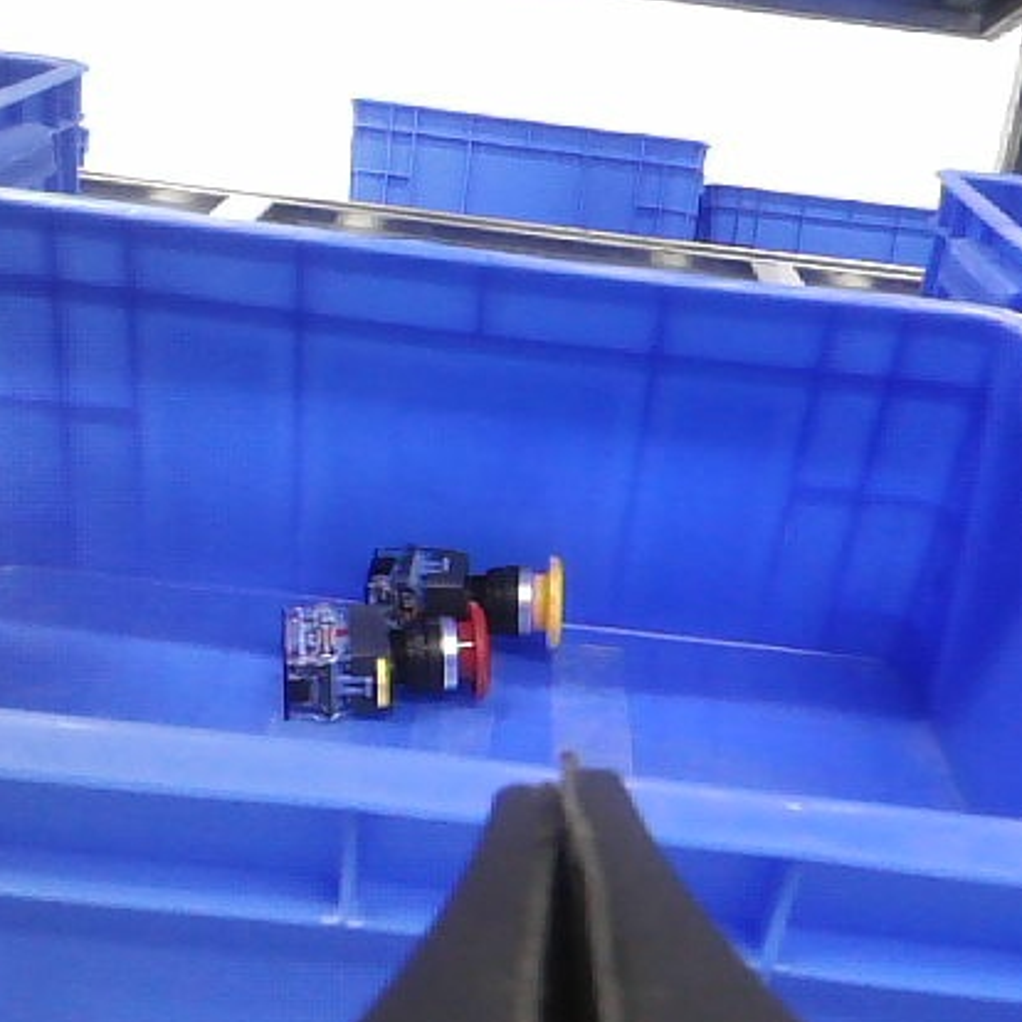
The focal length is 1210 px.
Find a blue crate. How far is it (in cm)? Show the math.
Position in the image: (472, 164)
Endpoints: (351, 149), (699, 191)
Size in pixels = sqrt((699 - 351)**2 + (191 - 149)**2) = 351 px
Actual size ~ 42.7 cm
Depth = focal length * actual size / size in pixels = 1210 * 42.7 / 351 = 147.2 cm
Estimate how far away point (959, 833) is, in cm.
19.1
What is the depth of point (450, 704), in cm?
47.6
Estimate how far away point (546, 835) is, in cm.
9.9
